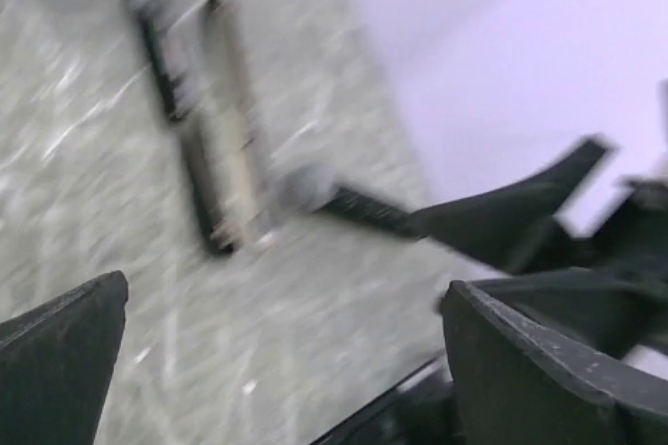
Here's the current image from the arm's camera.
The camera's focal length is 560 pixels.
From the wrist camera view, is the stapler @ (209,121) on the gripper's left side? yes
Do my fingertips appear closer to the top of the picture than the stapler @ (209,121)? no
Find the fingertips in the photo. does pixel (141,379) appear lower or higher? lower
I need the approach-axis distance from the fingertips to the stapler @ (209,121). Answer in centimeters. 36.2 cm
